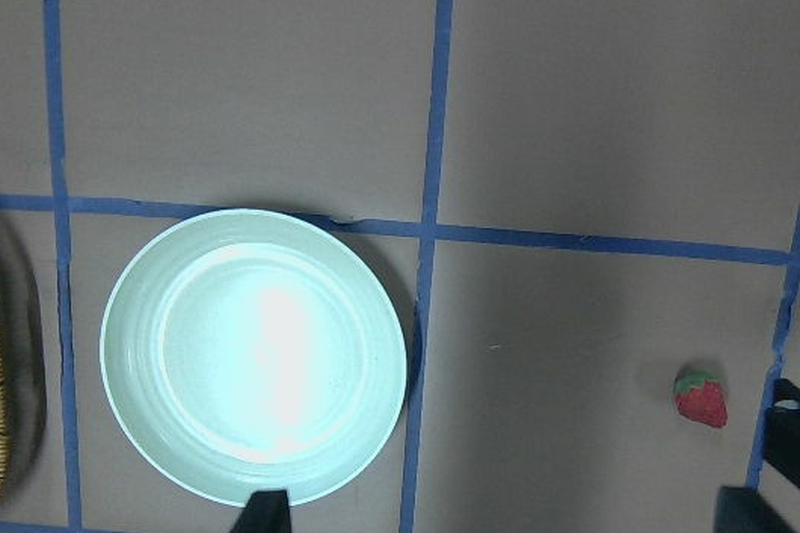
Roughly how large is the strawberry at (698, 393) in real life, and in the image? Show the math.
Physical span ~ 3.5 cm
Edge pixels: (695, 370), (703, 423)
Apparent span = sqrt((703 - 695)**2 + (423 - 370)**2) = 54 px
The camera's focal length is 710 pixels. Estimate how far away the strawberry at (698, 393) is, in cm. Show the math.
Distance = focal length * physical span / apparent span = 710 * 3.5 / 54 = 46.0 cm
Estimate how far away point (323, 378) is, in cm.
46.9
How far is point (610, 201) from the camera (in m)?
0.447
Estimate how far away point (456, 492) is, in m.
0.495
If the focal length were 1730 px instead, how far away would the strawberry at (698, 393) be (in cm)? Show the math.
Distance = focal length * physical span / apparent span = 1730 * 3.5 / 54 = 112.1 cm
